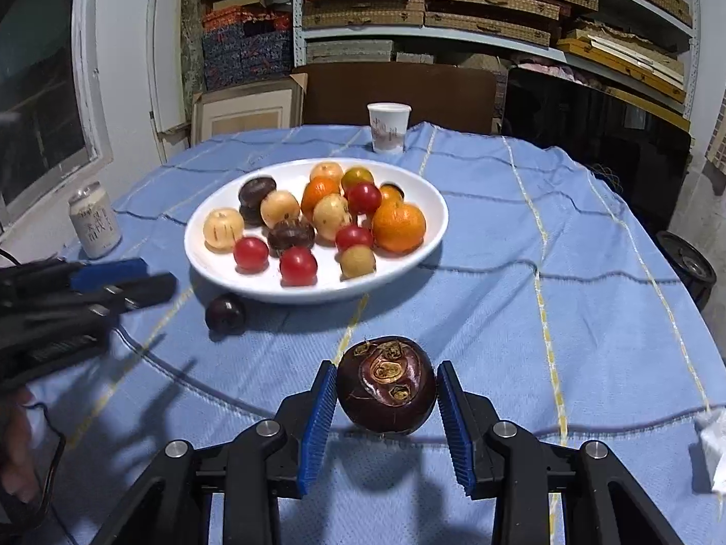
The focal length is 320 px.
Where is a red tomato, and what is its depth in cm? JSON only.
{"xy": [299, 265], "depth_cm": 22.7}
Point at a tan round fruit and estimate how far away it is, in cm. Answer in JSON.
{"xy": [279, 205], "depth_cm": 27.8}
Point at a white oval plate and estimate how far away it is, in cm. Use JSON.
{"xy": [432, 205], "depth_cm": 30.5}
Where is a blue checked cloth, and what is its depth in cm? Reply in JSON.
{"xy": [558, 311], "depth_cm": 23.9}
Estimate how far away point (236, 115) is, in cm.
120.8
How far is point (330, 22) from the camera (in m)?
0.969
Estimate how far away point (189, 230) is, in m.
0.254
